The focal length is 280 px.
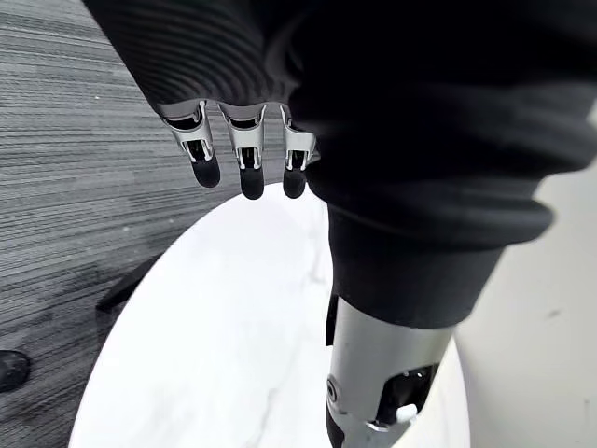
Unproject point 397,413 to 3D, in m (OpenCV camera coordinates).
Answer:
(0.023, 0.046, 0.073)

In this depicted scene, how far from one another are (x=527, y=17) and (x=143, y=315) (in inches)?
12.39

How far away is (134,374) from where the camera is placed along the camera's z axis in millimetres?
254

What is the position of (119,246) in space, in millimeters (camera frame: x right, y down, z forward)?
(-435, 31, 667)

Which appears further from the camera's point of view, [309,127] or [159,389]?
[159,389]

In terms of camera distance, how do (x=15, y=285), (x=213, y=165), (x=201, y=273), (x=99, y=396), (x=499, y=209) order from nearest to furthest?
(x=499, y=209), (x=213, y=165), (x=99, y=396), (x=201, y=273), (x=15, y=285)

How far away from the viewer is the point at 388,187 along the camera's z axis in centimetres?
5.9

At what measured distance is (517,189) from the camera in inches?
2.16

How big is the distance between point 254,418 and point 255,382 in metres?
0.036

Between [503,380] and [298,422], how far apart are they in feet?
1.980

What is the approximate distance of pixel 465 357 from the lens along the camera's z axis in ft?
2.421

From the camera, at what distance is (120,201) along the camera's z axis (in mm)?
695

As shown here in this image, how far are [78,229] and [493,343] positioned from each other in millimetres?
991

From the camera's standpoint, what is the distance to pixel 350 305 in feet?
0.238

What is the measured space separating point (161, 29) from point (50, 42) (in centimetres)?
97.0

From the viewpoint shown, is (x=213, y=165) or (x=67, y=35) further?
(x=67, y=35)

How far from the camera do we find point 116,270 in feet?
2.129

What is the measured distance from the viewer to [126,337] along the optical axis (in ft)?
0.842

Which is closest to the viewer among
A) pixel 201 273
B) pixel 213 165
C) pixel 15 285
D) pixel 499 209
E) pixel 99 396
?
pixel 499 209

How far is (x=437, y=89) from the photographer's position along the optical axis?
2.01 inches

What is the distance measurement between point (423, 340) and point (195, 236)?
30.2 centimetres

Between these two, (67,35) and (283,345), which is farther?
(67,35)

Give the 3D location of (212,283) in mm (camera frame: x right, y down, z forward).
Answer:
(-107, 56, 323)
